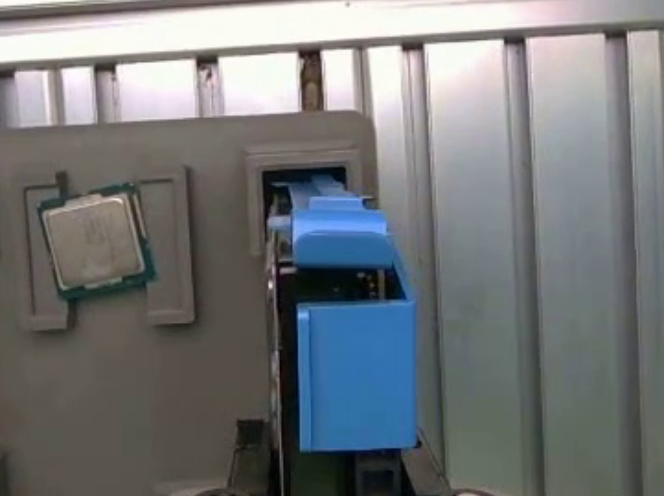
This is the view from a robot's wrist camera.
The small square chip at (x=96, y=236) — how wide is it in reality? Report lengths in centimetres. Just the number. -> 3.6
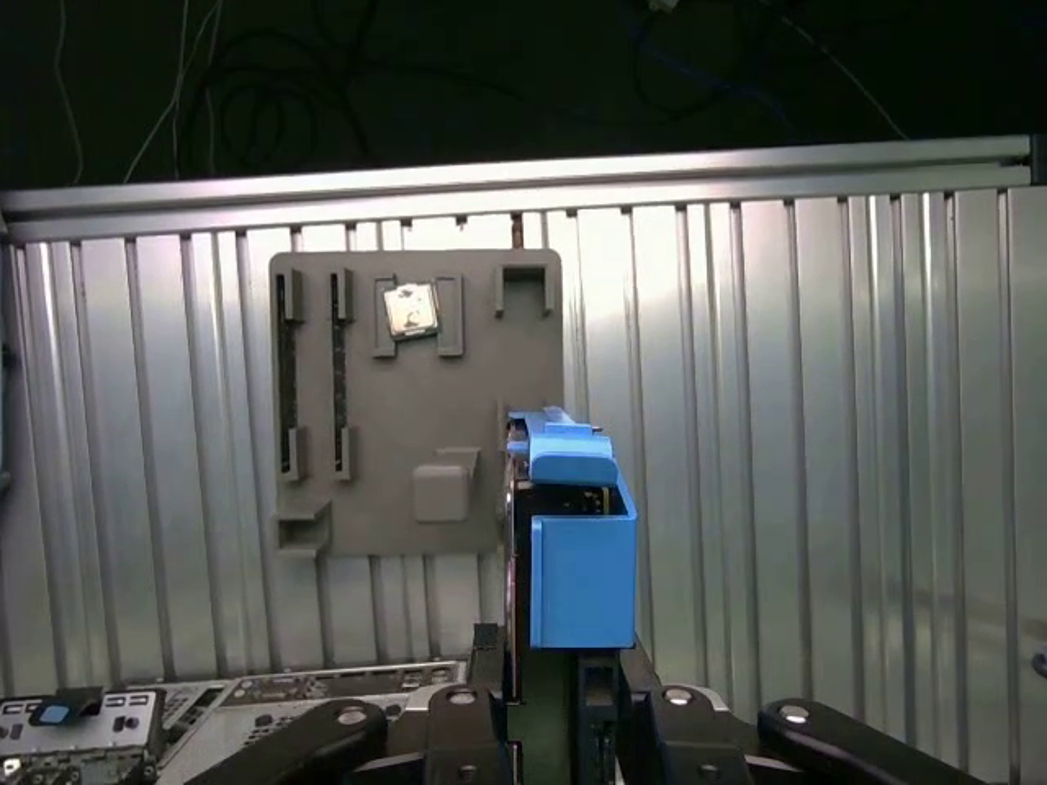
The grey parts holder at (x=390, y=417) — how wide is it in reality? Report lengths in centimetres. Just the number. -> 19.9
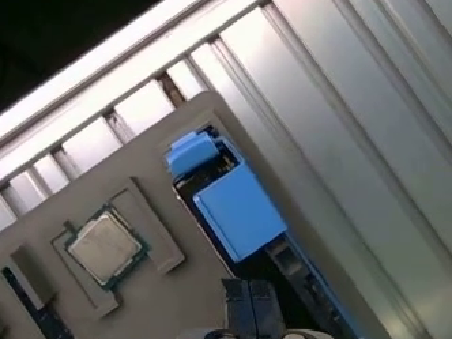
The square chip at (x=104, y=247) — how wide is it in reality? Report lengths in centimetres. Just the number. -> 3.6
